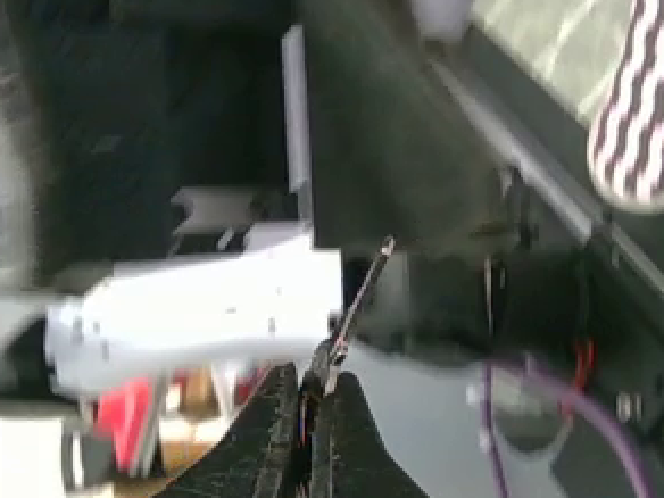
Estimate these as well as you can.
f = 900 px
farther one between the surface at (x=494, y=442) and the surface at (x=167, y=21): the surface at (x=494, y=442)
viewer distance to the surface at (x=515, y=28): 63 cm
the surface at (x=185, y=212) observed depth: 19 cm
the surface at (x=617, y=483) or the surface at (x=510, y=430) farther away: the surface at (x=510, y=430)
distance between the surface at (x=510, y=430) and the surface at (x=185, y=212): 42 cm
